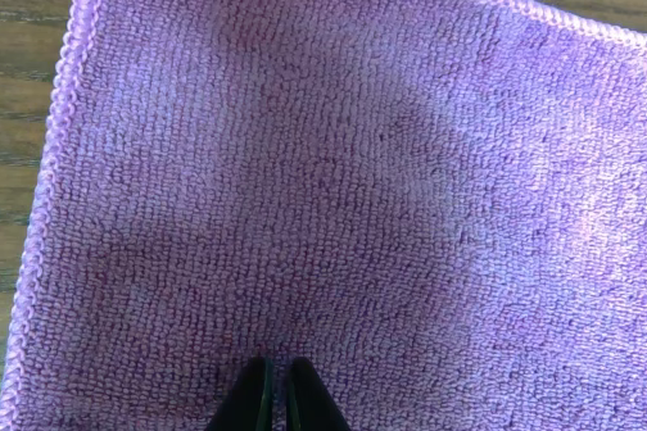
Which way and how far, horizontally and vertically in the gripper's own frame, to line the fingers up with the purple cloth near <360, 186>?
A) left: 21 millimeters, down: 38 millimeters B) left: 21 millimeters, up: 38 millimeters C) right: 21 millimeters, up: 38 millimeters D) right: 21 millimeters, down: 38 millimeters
C
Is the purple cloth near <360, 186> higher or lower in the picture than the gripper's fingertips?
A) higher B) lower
A
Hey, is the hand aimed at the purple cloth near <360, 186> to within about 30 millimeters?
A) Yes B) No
B
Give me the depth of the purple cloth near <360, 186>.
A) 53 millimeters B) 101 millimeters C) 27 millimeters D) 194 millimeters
B
